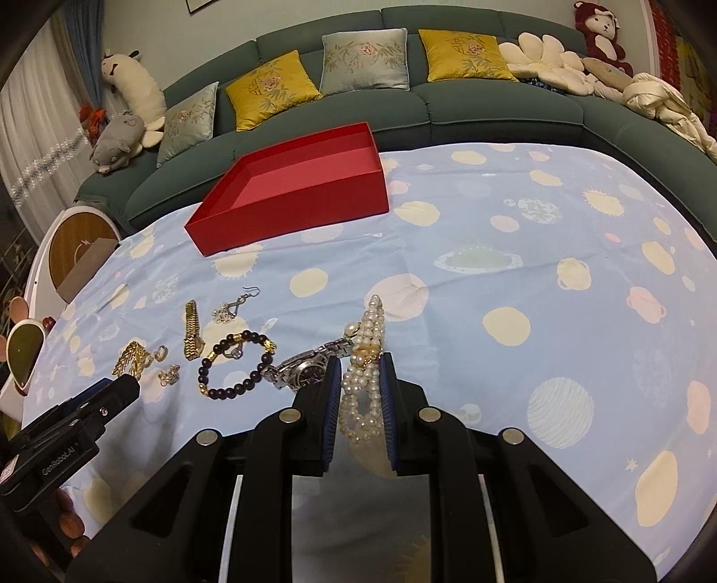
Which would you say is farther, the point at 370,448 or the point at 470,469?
the point at 370,448

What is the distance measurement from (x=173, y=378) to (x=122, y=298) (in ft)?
0.78

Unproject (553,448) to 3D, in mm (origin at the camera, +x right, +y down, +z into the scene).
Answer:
(109, 88, 106)

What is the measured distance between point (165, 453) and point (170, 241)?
0.36 metres

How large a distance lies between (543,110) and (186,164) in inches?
56.59

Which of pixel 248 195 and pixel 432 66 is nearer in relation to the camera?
pixel 248 195

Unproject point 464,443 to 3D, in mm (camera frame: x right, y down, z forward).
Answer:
(28, 39, 60)

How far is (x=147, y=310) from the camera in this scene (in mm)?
269

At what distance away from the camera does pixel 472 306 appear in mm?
184

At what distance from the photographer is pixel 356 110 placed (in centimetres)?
79.6

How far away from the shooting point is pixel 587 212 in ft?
0.73

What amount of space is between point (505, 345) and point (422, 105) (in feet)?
2.97

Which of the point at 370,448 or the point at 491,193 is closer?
the point at 370,448

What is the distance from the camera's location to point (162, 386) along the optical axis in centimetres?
19.0

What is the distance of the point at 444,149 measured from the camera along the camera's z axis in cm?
37.6

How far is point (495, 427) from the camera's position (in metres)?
0.13

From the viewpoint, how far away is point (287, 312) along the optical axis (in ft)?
0.71

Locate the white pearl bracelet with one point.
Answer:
(365, 371)
